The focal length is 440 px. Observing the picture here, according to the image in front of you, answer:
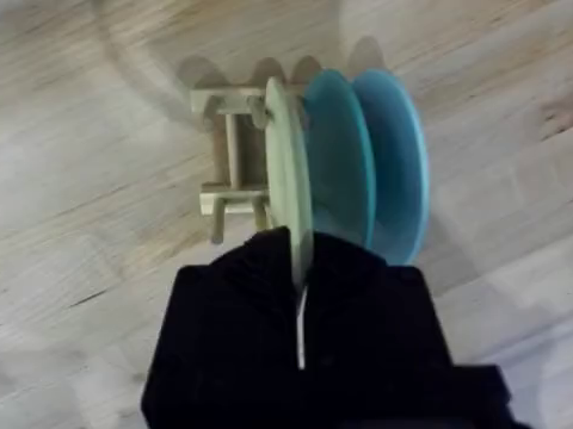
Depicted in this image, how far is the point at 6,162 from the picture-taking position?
28.5 centimetres

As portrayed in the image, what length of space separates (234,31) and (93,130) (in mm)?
110

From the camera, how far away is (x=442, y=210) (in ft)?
1.086

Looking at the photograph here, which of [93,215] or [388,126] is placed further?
[93,215]

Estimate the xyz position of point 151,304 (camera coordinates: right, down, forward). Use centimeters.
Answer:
(-10.3, 6.9, 33.7)

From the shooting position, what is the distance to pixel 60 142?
28.3 cm

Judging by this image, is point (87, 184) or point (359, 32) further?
point (87, 184)

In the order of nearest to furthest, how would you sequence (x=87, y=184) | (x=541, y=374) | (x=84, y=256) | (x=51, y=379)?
1. (x=87, y=184)
2. (x=84, y=256)
3. (x=51, y=379)
4. (x=541, y=374)

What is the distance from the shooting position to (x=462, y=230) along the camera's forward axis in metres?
0.340

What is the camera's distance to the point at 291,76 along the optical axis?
280mm

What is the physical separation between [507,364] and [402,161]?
0.982 feet

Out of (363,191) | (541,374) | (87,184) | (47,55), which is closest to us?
(363,191)

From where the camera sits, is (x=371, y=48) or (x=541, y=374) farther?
(x=541, y=374)

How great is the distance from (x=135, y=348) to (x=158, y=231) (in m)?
0.106

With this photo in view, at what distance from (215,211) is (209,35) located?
110 mm

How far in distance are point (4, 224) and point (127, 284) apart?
9.1 cm

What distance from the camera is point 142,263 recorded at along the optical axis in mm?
323

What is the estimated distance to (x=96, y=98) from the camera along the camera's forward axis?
10.79 inches

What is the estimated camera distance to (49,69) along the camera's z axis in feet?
0.870

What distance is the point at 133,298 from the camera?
333 mm

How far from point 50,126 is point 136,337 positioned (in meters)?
0.171

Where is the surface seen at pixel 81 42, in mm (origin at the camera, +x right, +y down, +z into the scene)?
(-122, -103, 261)

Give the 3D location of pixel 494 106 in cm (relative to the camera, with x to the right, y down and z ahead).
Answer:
(14.6, -7.6, 30.2)
